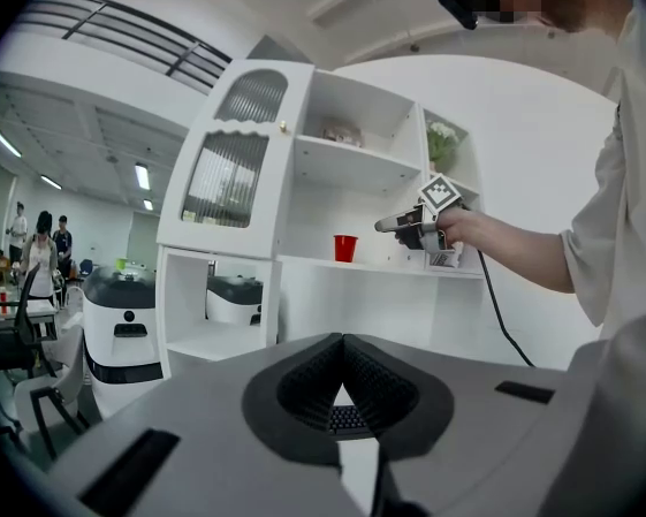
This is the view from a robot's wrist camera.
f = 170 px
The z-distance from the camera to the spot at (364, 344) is 9.3 centimetres.
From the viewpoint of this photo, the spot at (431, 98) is 74.6 centimetres away.
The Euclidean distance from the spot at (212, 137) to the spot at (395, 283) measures 98.8 centimetres.
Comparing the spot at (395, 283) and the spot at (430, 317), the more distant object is the spot at (395, 283).
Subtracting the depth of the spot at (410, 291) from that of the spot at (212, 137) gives -45.8 centimetres.
